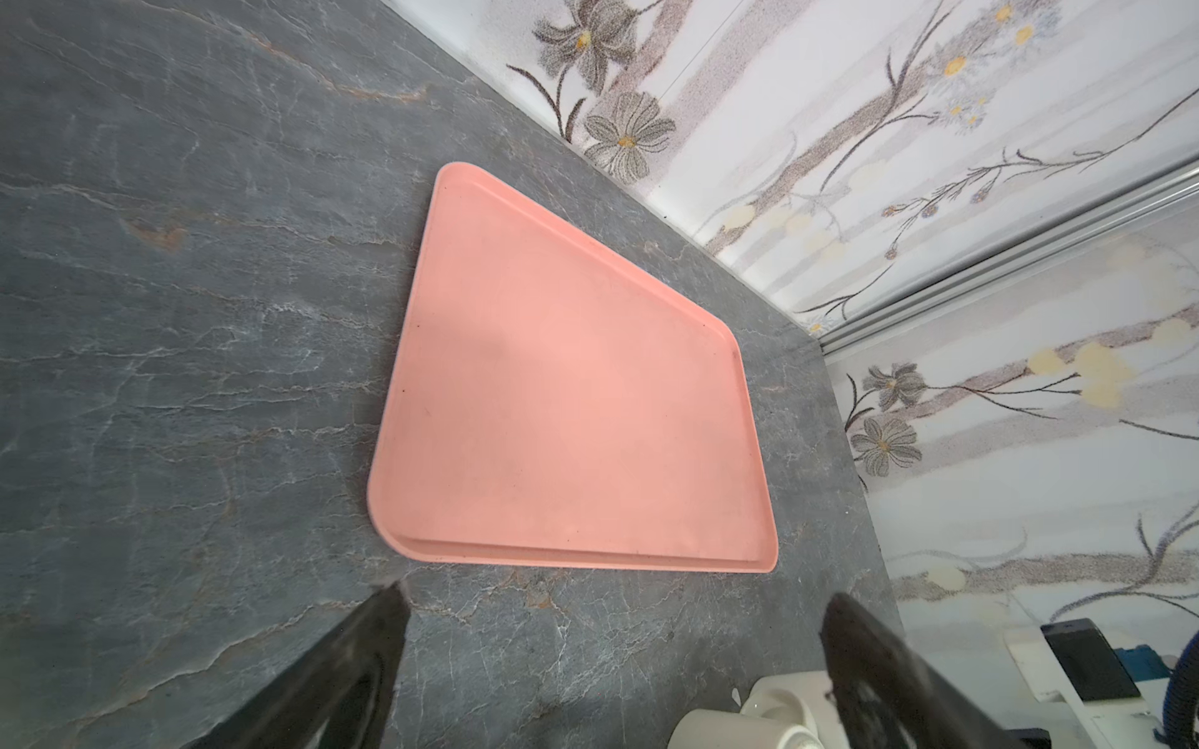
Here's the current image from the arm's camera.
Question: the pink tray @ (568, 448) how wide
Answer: Roughly 10.5 inches.

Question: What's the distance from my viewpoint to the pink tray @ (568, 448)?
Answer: Roughly 11.8 inches.

